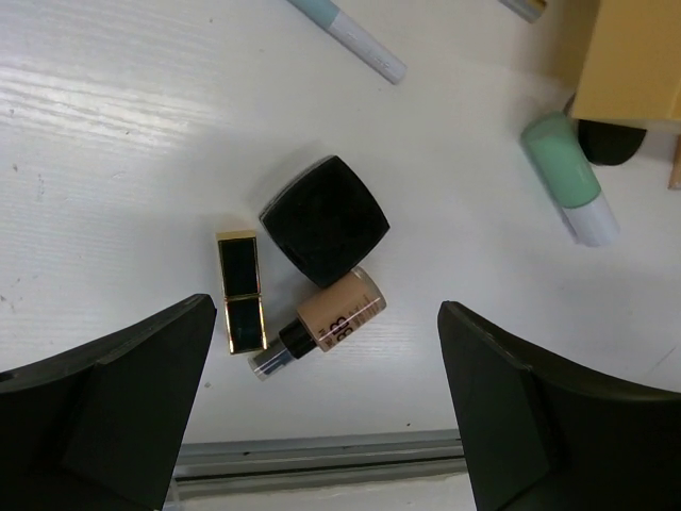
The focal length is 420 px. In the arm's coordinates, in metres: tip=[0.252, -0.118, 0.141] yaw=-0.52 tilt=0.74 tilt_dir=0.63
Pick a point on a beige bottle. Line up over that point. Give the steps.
Beige bottle: pixel (338, 309)
Where the gripper would land: (260, 242)
Error right in the image: about 0.043 m
Error up in the image: about -0.040 m
Image right, in the arm's axes = (cos(yaw), sin(yaw)) = (cos(-0.52), sin(-0.52)) = (0.868, -0.497)
Image up, in the arm's axes = (-sin(yaw), cos(yaw)) = (0.497, 0.868)
Move = error right * image right + error up * image up = 0.043 * (0.868, -0.497) + (-0.040) * (0.497, 0.868) = (0.017, -0.056) m
New position = tip + move = (0.252, -0.118) + (0.017, -0.056) = (0.269, -0.174) m
Distance to move = sqrt(0.017^2 + (-0.056)^2) = 0.059 m
Lined up already (within 0.02 m)? 0.059 >= 0.02, so no
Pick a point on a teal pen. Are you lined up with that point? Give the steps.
Teal pen: pixel (344, 31)
Where the gripper would land: (260, 242)
Error right in the image: about 0.054 m
Error up in the image: about 0.130 m
Image right, in the arm's axes = (cos(yaw), sin(yaw)) = (cos(-0.52), sin(-0.52)) = (0.868, -0.497)
Image up, in the arm's axes = (-sin(yaw), cos(yaw)) = (0.497, 0.868)
Move = error right * image right + error up * image up = 0.054 * (0.868, -0.497) + 0.130 * (0.497, 0.868) = (0.111, 0.086) m
New position = tip + move = (0.252, -0.118) + (0.111, 0.086) = (0.363, -0.032) m
Distance to move = sqrt(0.111^2 + 0.086^2) = 0.140 m
Lined up (within 0.02 m)? 0.140 >= 0.02, so no
